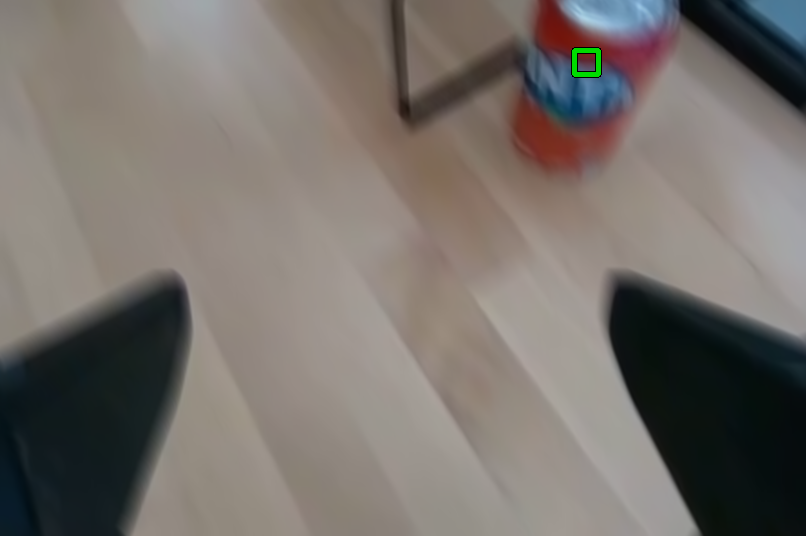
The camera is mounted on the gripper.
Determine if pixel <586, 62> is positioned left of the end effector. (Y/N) N.
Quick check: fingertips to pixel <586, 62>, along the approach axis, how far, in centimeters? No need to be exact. Approximately 19 cm.
